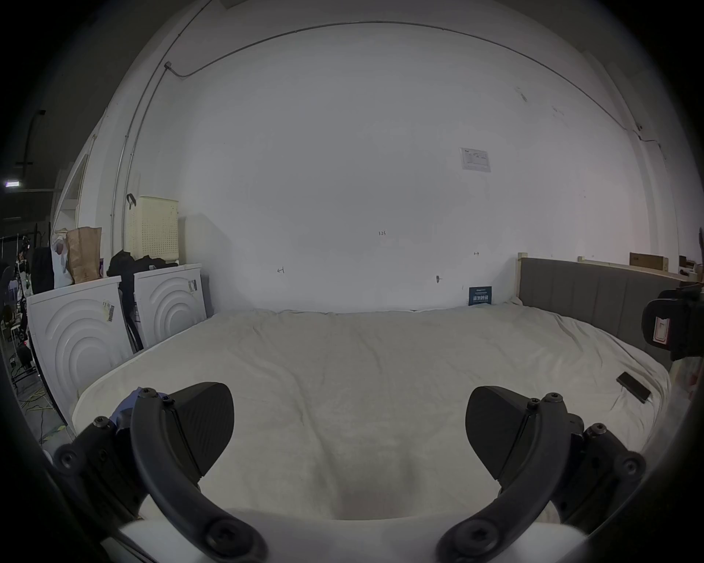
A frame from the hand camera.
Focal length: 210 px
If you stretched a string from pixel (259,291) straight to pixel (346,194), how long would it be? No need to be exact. ~33 in
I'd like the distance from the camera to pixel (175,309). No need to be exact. ~37 in
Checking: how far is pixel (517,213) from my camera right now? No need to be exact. ~43 in
